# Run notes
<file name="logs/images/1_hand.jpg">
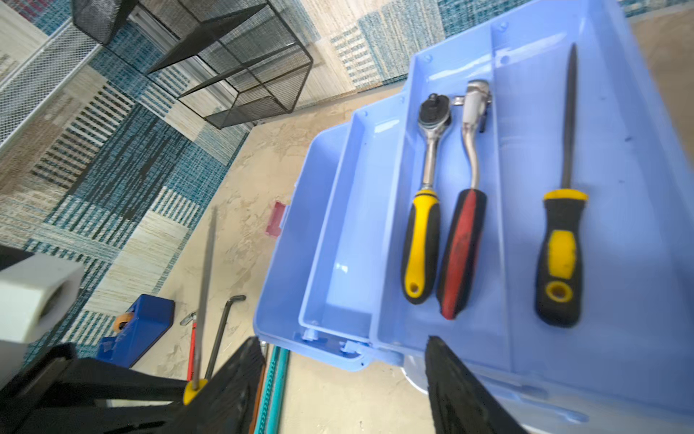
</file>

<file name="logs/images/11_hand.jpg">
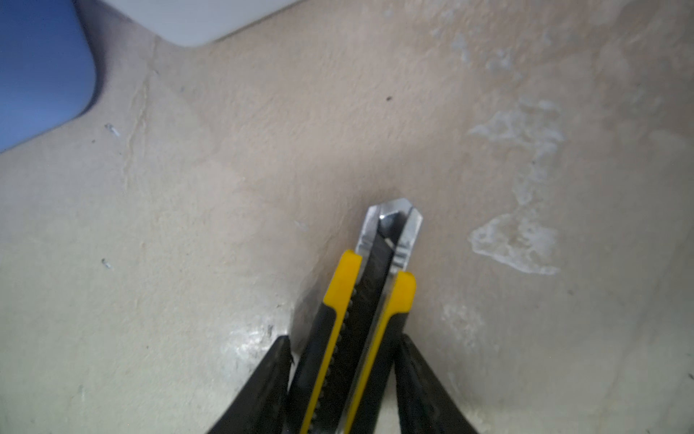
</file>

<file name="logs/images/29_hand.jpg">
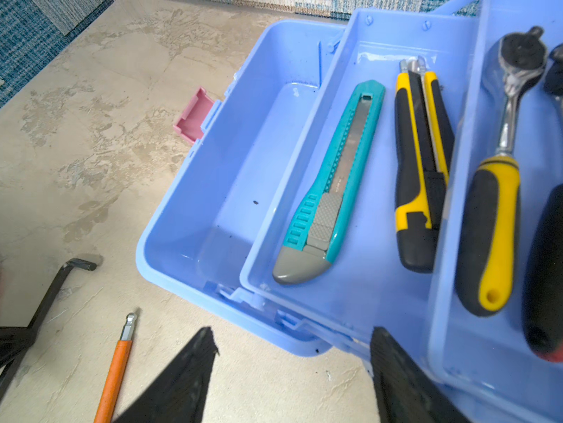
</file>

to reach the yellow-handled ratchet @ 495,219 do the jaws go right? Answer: Yep
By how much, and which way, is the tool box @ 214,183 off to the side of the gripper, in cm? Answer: left: 7.3
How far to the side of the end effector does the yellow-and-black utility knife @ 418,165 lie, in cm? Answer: right: 8.0
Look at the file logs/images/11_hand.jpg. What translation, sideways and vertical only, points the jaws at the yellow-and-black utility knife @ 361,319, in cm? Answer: right: 0.8; up: 1.5
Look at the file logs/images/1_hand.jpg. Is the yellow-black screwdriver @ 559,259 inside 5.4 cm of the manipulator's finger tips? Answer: Nope
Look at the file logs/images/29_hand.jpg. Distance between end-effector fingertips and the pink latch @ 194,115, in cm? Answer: 20.8
